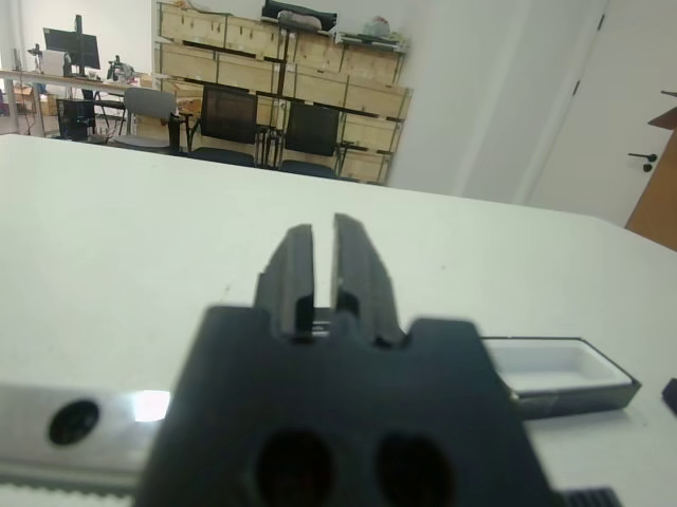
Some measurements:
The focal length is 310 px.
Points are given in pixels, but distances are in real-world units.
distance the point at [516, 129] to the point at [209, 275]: 2.8m
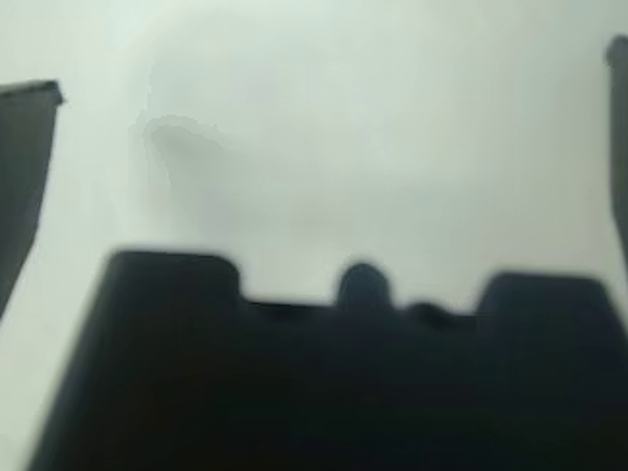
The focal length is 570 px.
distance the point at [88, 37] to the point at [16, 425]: 0.1m
